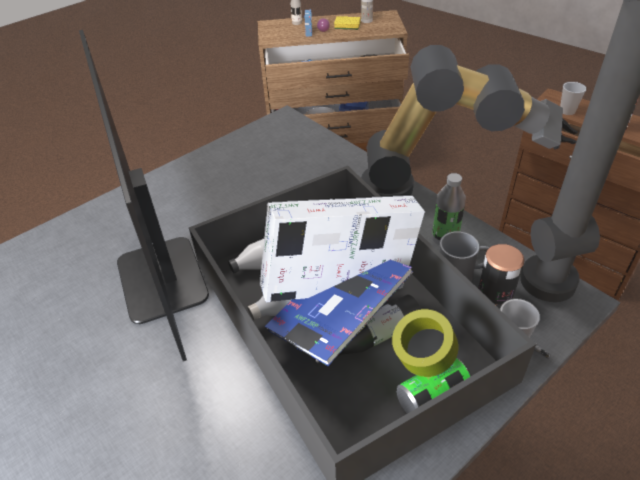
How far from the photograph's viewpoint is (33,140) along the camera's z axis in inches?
129.14

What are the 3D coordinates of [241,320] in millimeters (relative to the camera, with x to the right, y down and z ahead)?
(-148, 151, 1074)

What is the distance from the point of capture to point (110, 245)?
1359 mm

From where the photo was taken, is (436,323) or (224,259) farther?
(224,259)

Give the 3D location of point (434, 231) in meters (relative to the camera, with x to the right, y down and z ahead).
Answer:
(0.262, -0.019, 1.307)

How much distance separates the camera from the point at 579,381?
2.035 m

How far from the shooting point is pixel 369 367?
108.6 cm

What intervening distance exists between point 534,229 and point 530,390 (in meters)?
0.315

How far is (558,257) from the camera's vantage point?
3.609ft

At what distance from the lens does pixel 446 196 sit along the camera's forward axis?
1.226 metres

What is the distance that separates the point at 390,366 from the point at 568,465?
1097 mm

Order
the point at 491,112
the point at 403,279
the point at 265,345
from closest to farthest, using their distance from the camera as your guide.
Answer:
the point at 265,345 → the point at 403,279 → the point at 491,112

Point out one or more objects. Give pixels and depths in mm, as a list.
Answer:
- can (501, 273): 1119 mm
- bottle (449, 208): 1233 mm

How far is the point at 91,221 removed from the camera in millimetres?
1423

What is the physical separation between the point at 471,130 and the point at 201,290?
7.716 feet

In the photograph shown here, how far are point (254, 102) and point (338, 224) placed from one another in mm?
2645

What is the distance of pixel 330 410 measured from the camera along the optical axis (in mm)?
1025

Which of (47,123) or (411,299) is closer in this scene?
(411,299)
